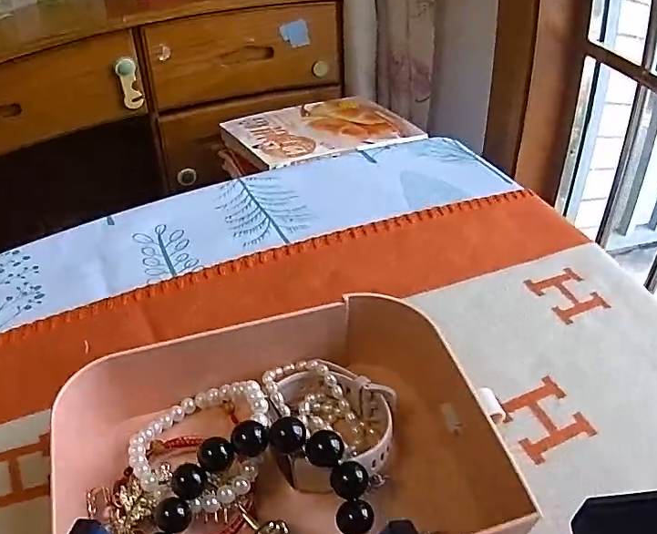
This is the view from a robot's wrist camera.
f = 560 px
* **the wooden desk at (x=22, y=120) → the spot at pixel (x=161, y=518) length (centimetres):** 79.6
* **the blue leaf-print cloth at (x=149, y=248) depth (centimetres):** 38.5
* **depth at the white watch at (x=368, y=430) (centimetres):** 24.2
* **the pink tray at (x=477, y=448) camera range (centimetres):** 21.9
* **the spot at pixel (x=66, y=35) camera range (centimetres):** 74.3
* **the spot at pixel (x=287, y=118) observed depth (centimetres):** 80.6
* **farther of the spot at pixel (x=645, y=188) and the wooden desk at (x=22, y=120):** spot at pixel (x=645, y=188)
